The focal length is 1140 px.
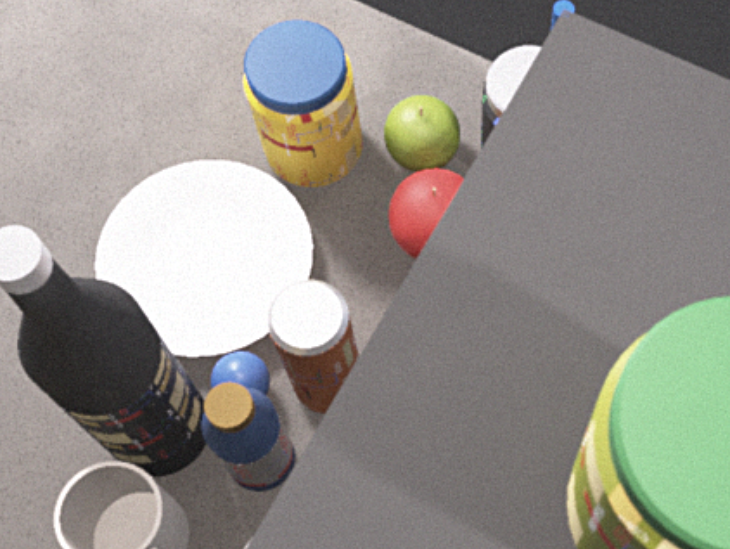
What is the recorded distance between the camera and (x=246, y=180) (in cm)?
92.0

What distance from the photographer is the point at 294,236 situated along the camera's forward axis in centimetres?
89.7

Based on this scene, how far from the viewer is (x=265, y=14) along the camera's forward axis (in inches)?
39.61

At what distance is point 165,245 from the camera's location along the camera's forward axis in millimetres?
917

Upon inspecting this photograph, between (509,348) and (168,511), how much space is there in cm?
39.3

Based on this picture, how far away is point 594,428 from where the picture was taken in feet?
1.11

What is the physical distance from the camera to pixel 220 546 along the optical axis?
2.686 feet

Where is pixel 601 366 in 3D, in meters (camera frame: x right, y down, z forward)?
(0.093, 0.036, 0.443)

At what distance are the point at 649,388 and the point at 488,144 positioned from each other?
0.19m

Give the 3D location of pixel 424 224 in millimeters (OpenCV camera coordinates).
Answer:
(44, -37, 844)

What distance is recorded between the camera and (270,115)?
0.84 meters

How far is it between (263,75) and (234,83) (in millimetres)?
148

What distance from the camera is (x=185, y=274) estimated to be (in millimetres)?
905

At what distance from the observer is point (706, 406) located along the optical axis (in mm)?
317

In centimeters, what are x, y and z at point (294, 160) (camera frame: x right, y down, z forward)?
(-5.3, -8.7, 89.0)
